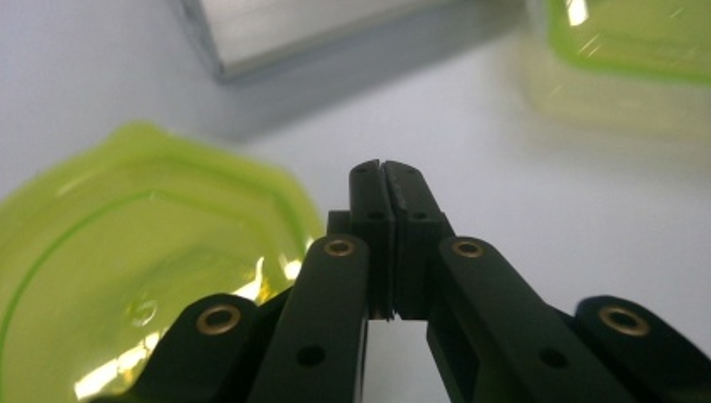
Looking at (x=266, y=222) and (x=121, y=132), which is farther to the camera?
(x=121, y=132)

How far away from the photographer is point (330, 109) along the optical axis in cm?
20.5

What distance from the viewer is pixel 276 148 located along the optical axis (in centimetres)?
19.1

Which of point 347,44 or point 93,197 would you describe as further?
point 347,44

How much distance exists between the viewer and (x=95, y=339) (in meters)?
0.13

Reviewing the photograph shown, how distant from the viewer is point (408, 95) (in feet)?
0.70

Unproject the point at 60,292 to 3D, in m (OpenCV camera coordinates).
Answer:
(-0.112, 0.034, 0.138)

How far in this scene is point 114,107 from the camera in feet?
0.64

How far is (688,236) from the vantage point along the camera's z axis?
190 millimetres

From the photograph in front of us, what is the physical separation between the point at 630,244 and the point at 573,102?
9.1 cm

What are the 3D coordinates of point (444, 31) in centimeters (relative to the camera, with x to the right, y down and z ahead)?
(5.8, -11.1, 23.9)

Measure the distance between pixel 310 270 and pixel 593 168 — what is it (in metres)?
0.20

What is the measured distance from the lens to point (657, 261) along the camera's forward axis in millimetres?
183

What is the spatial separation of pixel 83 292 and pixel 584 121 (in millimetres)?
267

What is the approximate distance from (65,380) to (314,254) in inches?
4.34

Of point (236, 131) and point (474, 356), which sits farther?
point (236, 131)

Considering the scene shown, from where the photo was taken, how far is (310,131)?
0.648 feet
